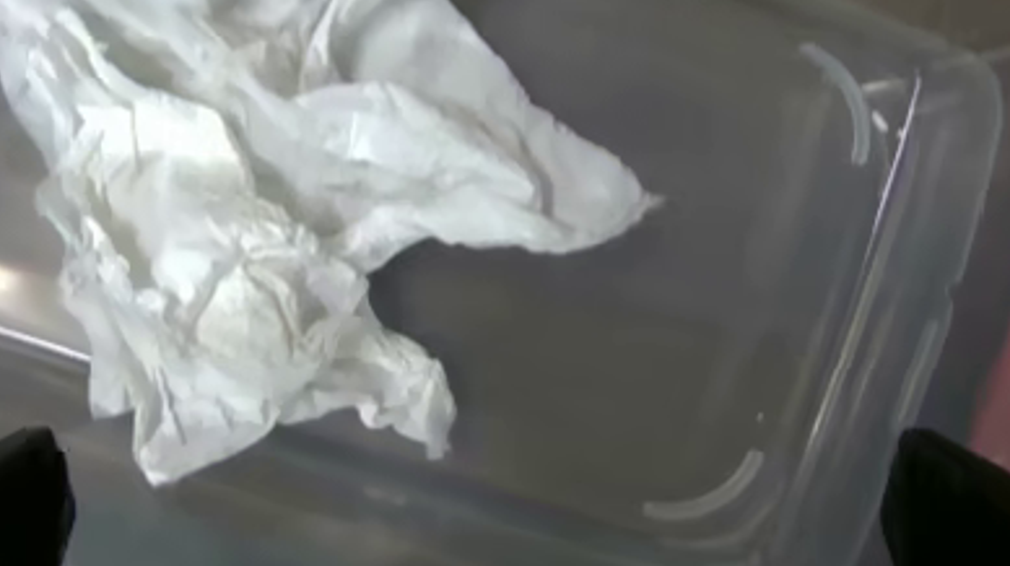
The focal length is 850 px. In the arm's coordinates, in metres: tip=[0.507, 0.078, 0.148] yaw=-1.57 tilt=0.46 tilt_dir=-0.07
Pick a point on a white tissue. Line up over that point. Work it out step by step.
White tissue: at (284, 123)
Spot straight below the gripper: (460, 290)
Offset right in the image ≈ -0.047 m
Offset up in the image ≈ 0.047 m
Image right, in the arm's axes = (cos(yaw), sin(yaw)) = (cos(-1.57), sin(-1.57)) = (0.001, -1.000)
Image up, in the arm's axes = (-sin(yaw), cos(yaw)) = (1.000, 0.001)
Move = offset right × image right + offset up × image up = -0.047 × (0.001, -1.000) + 0.047 × (1.000, 0.001) = (0.047, 0.047) m
Target = tip + move = (0.507, 0.078) + (0.047, 0.047) = (0.554, 0.125) m
Distance to move = √(0.047² + 0.047²) = 0.066 m
Lined up already (within 0.02 m)? 0.066 ≥ 0.02, so no
